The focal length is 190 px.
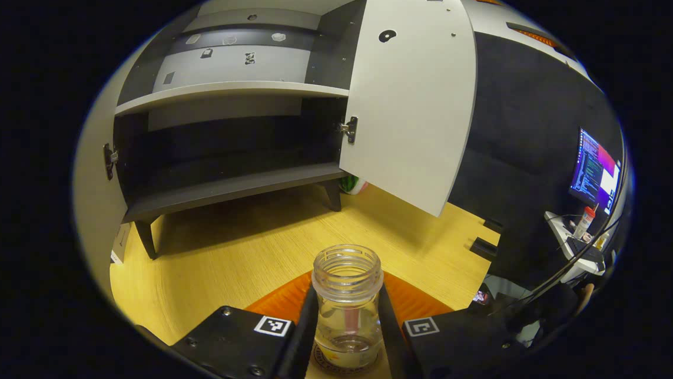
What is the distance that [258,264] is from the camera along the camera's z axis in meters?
0.275

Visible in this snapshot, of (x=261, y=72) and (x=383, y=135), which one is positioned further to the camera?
(x=261, y=72)

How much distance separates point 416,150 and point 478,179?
0.995 meters

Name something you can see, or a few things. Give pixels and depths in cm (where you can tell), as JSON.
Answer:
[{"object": "lit monitor", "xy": [594, 170]}, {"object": "round patterned coaster", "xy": [338, 369]}, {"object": "cabinet", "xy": [232, 90], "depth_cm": 23.1}]

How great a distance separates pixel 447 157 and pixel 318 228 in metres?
0.288

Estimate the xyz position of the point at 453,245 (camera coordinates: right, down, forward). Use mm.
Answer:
(262, 144, 349)

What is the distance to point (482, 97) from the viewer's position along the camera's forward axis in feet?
2.470

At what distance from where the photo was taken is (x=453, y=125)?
19.1 centimetres

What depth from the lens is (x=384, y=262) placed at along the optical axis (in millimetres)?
306

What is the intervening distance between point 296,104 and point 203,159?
0.326 metres

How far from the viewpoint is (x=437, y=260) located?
30.8 cm

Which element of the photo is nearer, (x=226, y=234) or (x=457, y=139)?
(x=457, y=139)

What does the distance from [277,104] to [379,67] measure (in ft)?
1.080

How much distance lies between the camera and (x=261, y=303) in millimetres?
83

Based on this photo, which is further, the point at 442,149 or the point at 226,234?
the point at 226,234

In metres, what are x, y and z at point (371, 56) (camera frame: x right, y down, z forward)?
(0.060, -0.285, 0.265)

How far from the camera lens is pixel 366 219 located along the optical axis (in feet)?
1.400

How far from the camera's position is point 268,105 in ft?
1.525
